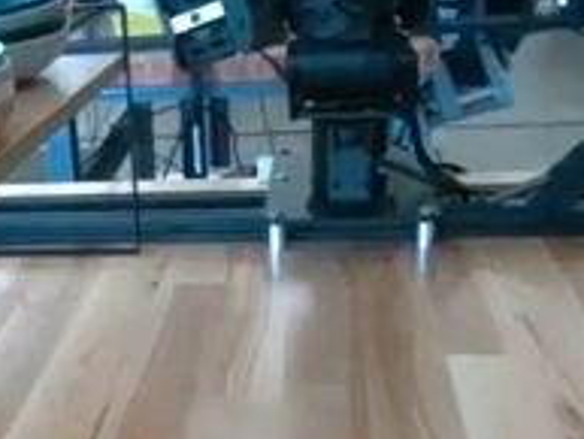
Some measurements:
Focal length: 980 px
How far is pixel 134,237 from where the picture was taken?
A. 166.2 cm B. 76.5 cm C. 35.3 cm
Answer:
B
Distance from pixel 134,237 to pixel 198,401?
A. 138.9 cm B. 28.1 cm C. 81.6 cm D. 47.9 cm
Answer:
B
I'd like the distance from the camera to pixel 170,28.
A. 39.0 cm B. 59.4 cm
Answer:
B
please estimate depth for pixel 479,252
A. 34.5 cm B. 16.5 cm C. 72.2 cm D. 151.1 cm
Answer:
C
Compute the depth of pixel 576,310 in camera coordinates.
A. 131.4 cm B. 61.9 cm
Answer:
B
